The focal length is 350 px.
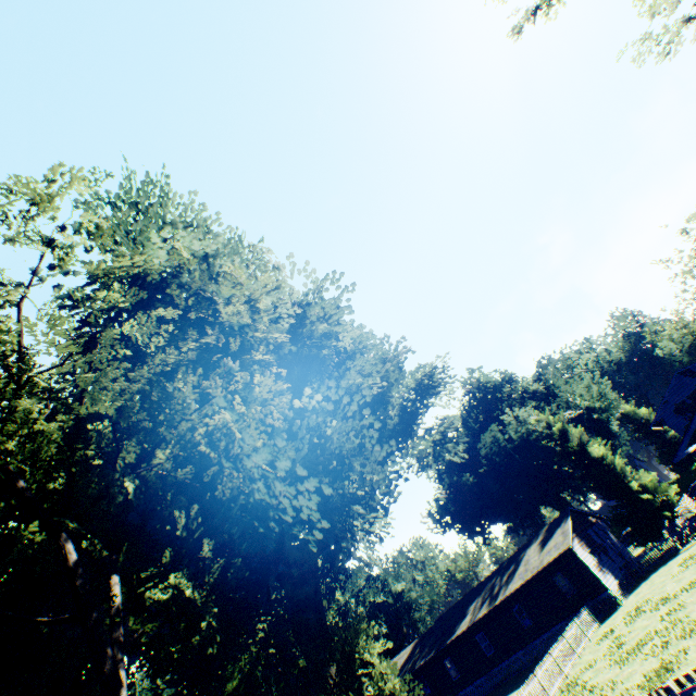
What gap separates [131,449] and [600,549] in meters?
37.9

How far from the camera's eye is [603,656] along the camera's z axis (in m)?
18.6

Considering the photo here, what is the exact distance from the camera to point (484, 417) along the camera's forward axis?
180 ft

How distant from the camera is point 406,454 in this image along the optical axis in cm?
3759

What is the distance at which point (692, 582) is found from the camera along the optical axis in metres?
19.0

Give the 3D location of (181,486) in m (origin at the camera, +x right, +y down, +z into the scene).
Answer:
(-6.97, 5.79, 14.54)

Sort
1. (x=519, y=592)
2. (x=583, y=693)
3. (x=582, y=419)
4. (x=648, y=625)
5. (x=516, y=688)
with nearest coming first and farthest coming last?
1. (x=583, y=693)
2. (x=648, y=625)
3. (x=516, y=688)
4. (x=519, y=592)
5. (x=582, y=419)

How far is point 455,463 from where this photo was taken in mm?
52906

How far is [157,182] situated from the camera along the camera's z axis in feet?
77.4

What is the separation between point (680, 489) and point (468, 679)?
48.7 meters

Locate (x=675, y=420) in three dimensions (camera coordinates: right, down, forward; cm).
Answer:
(3495, 771, 3709)

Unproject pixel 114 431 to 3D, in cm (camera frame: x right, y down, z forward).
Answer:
(-583, 208, 870)

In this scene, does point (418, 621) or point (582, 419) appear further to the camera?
point (418, 621)

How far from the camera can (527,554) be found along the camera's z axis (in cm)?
3253

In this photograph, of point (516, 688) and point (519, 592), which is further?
point (519, 592)

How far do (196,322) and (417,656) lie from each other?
4739cm

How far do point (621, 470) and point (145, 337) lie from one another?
137 feet

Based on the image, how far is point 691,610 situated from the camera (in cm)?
1591

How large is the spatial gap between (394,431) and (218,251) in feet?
74.7

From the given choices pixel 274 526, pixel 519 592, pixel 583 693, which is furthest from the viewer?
pixel 519 592

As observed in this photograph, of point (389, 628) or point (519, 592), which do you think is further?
point (389, 628)

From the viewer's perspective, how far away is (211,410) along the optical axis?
12297mm

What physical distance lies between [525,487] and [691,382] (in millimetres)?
20531
